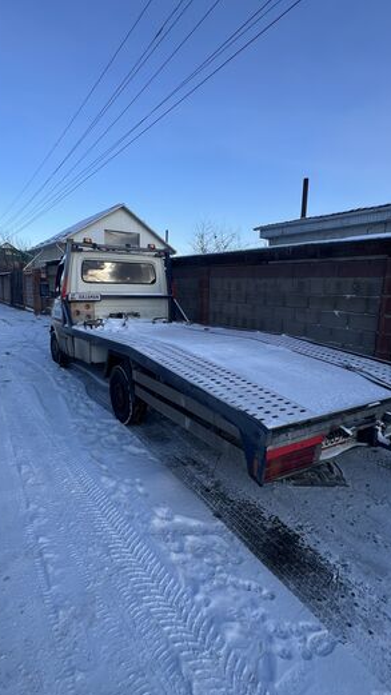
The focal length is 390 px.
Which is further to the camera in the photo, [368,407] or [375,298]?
[375,298]

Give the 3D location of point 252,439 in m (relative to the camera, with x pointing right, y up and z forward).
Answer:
(0.36, -0.58, 2.43)

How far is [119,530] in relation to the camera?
2856mm

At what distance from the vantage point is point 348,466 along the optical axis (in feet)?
13.1

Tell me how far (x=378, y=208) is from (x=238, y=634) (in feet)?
43.4

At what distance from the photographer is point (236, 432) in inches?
104

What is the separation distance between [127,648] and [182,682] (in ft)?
1.07

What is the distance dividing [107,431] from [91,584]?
2398 millimetres

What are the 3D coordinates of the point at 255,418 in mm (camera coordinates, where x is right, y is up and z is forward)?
(379, -449, 2461)

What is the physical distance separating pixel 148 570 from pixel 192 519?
62 cm

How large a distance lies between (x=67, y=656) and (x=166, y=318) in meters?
5.73

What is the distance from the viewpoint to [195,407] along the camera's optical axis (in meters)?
3.12

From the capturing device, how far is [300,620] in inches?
86.3

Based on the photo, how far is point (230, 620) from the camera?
2174mm

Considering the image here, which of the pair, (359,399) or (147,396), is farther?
(147,396)

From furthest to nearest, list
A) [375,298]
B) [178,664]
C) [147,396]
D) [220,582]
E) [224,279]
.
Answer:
1. [224,279]
2. [375,298]
3. [147,396]
4. [220,582]
5. [178,664]

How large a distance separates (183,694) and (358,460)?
2.96m

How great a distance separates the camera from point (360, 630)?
2.16m

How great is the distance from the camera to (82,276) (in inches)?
257

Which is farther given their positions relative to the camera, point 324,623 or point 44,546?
point 44,546

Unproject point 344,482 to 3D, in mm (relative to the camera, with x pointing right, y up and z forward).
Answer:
(1401, -1267, 3660)

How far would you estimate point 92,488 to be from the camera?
3.38 metres

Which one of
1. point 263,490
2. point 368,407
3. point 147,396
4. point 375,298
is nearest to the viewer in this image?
point 368,407
